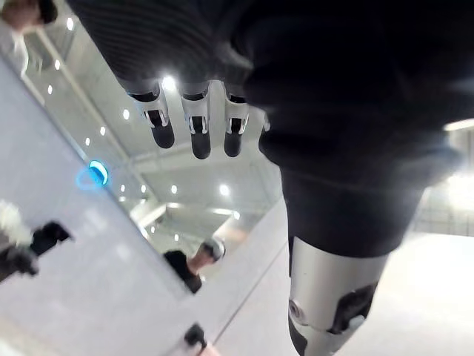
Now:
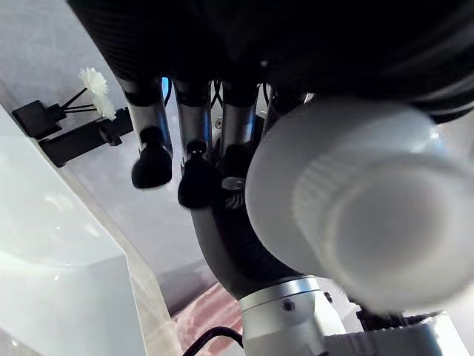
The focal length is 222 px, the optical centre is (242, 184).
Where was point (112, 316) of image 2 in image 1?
out of view
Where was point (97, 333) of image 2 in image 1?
out of view
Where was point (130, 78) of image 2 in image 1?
on the gripper
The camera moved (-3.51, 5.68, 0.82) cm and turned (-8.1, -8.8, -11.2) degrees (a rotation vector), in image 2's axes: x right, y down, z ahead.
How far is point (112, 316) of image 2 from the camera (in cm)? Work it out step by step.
In image 1: out of view, so can't triangulate
Depth ≈ 28.7 cm
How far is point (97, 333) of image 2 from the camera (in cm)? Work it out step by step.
In image 1: out of view, so can't triangulate
Depth ≈ 26.4 cm
